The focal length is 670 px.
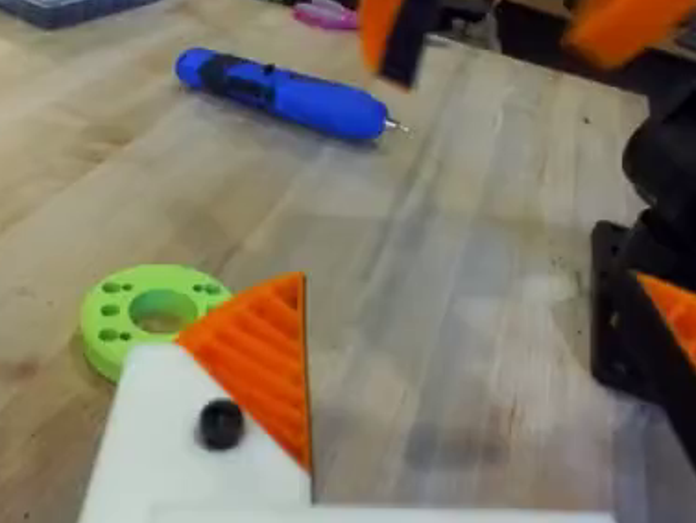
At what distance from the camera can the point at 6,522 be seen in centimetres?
27.6

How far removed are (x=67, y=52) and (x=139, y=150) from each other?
7.91 inches

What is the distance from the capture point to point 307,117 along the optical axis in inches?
24.11

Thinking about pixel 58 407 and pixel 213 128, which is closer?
pixel 58 407

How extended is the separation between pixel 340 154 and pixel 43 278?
293 millimetres

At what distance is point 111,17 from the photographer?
75.7 centimetres

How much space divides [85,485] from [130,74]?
46.1 cm

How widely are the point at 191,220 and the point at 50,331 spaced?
0.463 feet

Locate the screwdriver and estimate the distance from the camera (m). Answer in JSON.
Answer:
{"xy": [285, 93], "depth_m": 0.609}

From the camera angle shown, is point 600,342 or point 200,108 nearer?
point 600,342

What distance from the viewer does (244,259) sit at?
1.492ft

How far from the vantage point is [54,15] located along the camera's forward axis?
0.689m

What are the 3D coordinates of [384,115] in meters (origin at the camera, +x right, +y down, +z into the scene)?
(0.033, -0.132, 0.615)

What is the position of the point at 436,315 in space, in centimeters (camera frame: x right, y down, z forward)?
(5.8, 3.6, 45.1)

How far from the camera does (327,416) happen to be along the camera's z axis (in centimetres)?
36.1

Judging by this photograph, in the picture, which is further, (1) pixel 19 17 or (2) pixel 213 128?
(1) pixel 19 17

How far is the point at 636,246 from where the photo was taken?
0.477 metres

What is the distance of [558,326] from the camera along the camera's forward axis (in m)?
0.470
